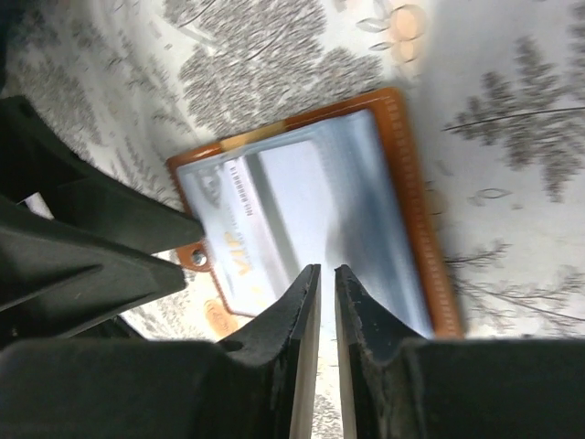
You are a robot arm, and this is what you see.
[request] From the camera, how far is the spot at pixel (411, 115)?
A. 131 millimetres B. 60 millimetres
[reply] A
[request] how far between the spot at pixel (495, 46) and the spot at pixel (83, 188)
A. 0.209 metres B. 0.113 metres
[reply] A
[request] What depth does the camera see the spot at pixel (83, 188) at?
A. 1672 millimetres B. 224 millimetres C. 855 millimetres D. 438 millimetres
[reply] B
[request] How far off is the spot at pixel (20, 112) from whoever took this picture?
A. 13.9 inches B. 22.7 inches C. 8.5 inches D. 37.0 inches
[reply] C
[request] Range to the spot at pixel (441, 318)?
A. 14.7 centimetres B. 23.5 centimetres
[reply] A
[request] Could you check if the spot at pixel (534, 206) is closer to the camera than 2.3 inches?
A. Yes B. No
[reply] B
